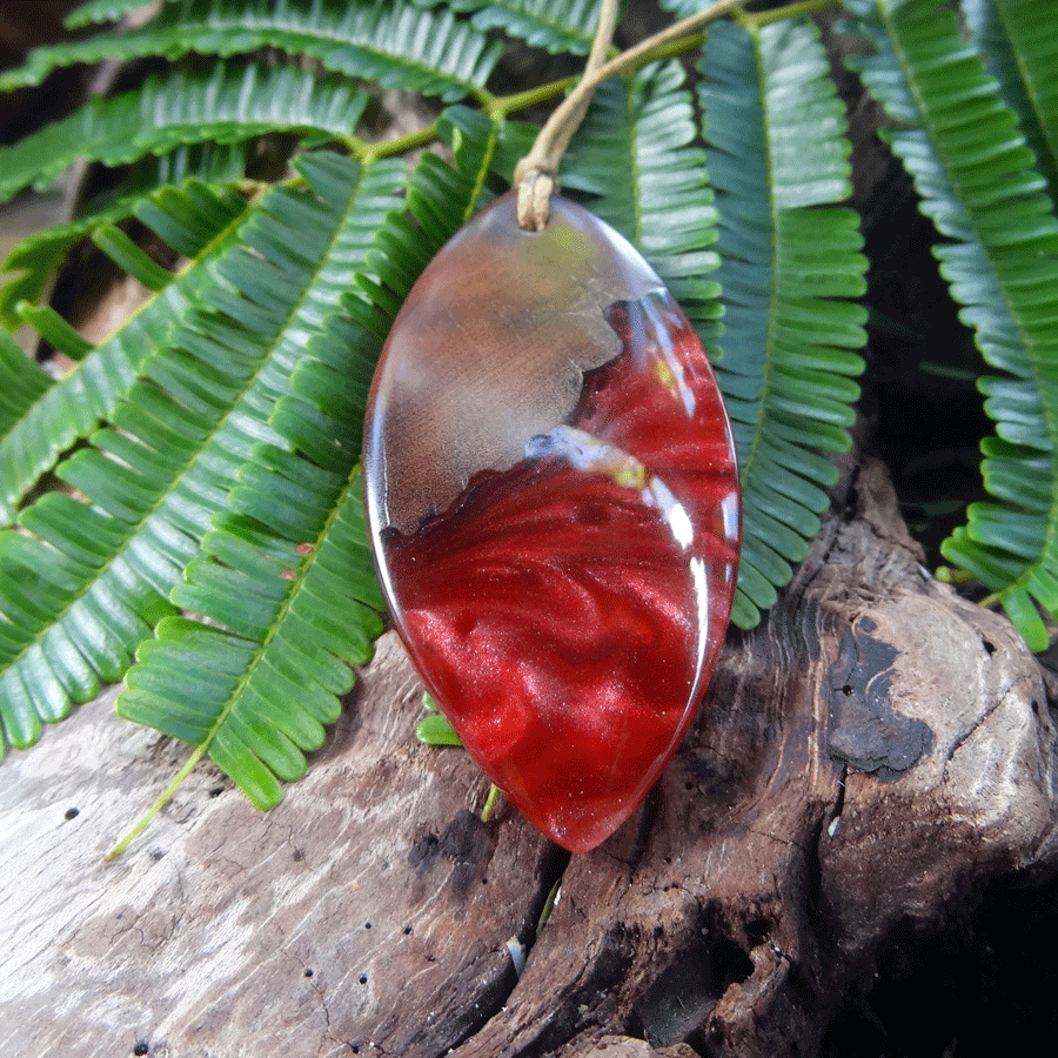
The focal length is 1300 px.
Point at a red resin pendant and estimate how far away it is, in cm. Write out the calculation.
Position in the image: (553, 513)
Endpoints: (510, 198), (590, 846)
Apparent size = √((590 - 510)² + (846 - 198)²) = 653 px
True size ≈ 5.9 cm
Distance = focal length · true size / apparent size = 1300 · 5.9 / 653 = 11.7 cm
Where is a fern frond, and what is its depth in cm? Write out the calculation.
Position in the image: (298, 527)
Endpoints: (218, 762), (457, 113)
Apparent size = √((457 - 218)² + (762 - 113)²) = 692 px
True size ≈ 6.4 cm
Distance = focal length · true size / apparent size = 1300 · 6.4 / 692 = 12.0 cm
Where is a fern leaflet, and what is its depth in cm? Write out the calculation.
Position in the image: (782, 288)
Endpoints: (758, 617), (777, 25)
Apparent size = √((777 - 758)² + (617 - 25)²) = 592 px
True size ≈ 6.0 cm
Distance = focal length · true size / apparent size = 1300 · 6.0 / 592 = 13.2 cm
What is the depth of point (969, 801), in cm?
10.9
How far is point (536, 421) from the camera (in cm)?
12.0
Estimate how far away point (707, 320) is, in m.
0.129
